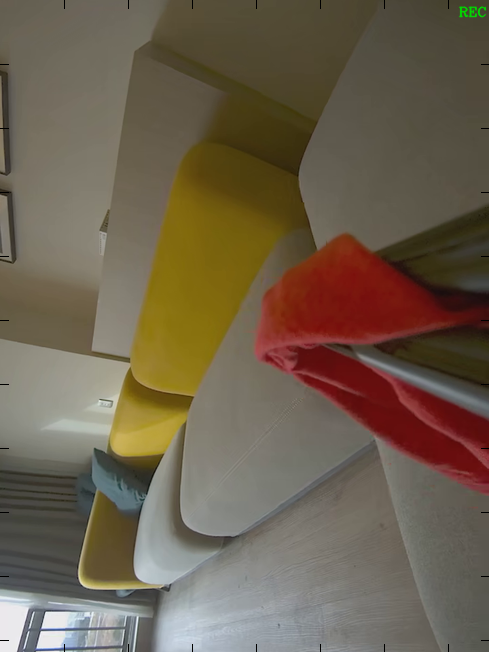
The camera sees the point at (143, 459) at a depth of 2.0 m.
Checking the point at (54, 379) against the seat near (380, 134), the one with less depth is the seat near (380, 134).
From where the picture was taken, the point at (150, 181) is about 1.1 m away.
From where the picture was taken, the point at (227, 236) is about 0.9 m away.
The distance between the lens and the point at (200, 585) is 1.8 m.
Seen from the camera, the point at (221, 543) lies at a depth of 1.4 m.
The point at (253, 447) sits 0.8 m from the camera.
